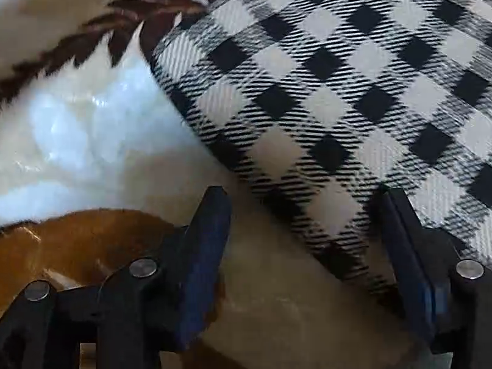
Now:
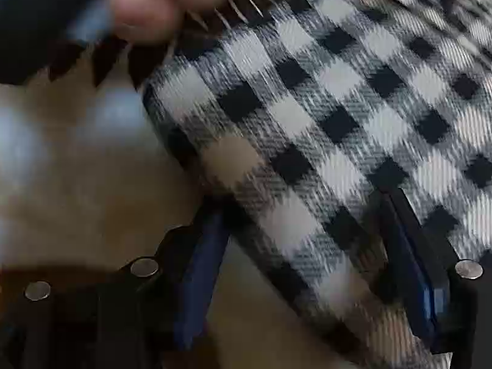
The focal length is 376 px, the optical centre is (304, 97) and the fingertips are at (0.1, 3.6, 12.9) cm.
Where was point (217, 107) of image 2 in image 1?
[207, 60]
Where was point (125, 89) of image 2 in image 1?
[140, 61]
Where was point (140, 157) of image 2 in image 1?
[155, 114]
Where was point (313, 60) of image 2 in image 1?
[296, 12]
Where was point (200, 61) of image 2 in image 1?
[192, 28]
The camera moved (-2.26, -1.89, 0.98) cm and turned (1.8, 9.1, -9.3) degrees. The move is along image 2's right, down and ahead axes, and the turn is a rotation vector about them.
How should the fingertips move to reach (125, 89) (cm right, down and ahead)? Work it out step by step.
In image 1: (140, 61)
Lens distortion: large, but it mostly cancels out here
Corrected for the turn = (140, 61) rotated by (-1.8, -9.1, 9.3) degrees = (72, 37)
Disparity in x = 72 − 125 = -53 px
Pixels from centre = 72 − 304 = -232 px
Depth = (focal length × move right − pixels from centre × move ahead) ÷ disparity = (376 × (-2.26) − (-232) × 0.98) ÷ (-53) = (-849.76 − (-227.36)) ÷ (-53) = -622.4 ÷ (-53) = 11.7 cm
Right of the camera ≈ -6.0 cm
Down from the camera ≈ -0.3 cm
From the fingertips = (right, down, depth) − fingertips = (-6.0, -0.3, 11.7) − (0.1, 3.6, 12.9) = (-6.1, -3.9, -1.2) cm
Would the fingertips close on that exact spot? no
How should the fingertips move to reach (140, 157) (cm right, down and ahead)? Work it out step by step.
In image 1: (155, 114)
Lens distortion: large, but it mostly cancels out here
Corrected for the turn = (155, 114) rotated by (-1.8, -9.1, 9.3) degrees = (79, 96)
Disparity in x = 79 − 140 = -61 px
Pixels from centre = 79 − 304 = -225 px
Depth = (focal length × move right − pixels from centre × move ahead) ÷ disparity = (376 × (-2.26) − (-225) × 0.98) ÷ (-61) = (-849.76 − (-220.5)) ÷ (-61) = -629.26 ÷ (-61) = 10.3 cm
Right of the camera ≈ -4.9 cm
Down from the camera ≈ 1.8 cm
From the fingertips = (right, down, depth) − fingertips = (-4.9, 1.8, 10.3) − (0.1, 3.6, 12.9) = (-5.0, -1.8, -2.6) cm
Would the fingertips close on that exact spot? no
